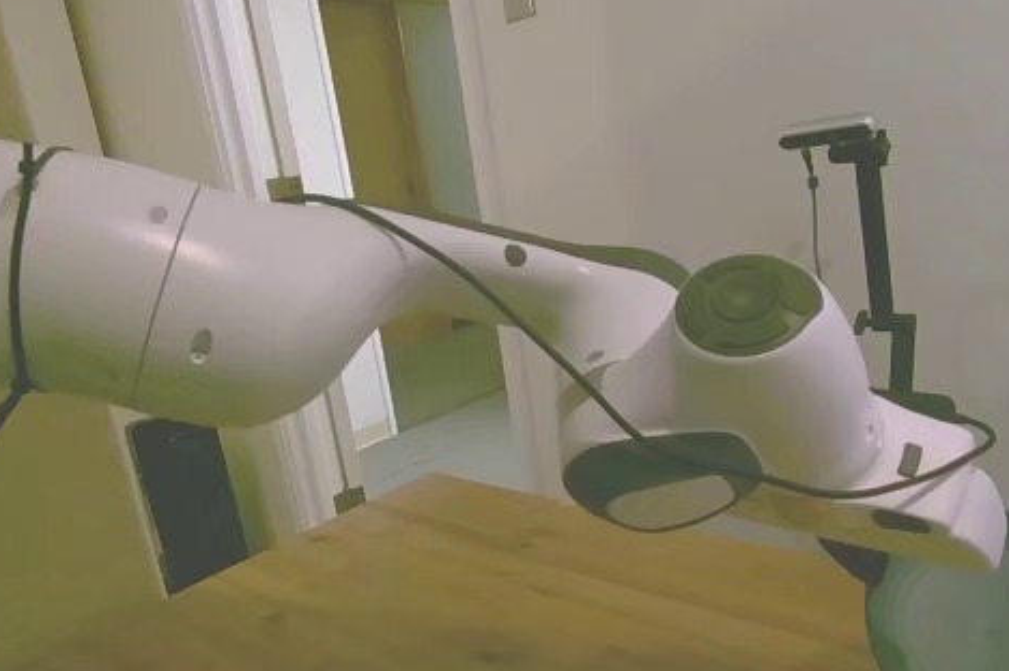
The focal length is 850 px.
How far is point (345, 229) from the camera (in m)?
0.419
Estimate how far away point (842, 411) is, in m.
0.435
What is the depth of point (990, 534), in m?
0.494
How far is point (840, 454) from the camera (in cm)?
46.2
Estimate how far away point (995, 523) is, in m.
0.498
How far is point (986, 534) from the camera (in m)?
0.490
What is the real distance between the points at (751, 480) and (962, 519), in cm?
13.2
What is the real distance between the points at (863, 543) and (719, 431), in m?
0.197
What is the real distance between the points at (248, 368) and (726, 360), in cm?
21.6
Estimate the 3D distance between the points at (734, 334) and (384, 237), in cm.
18.3
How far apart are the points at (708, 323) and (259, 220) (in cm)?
21.4
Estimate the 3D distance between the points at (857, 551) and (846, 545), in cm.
1.0
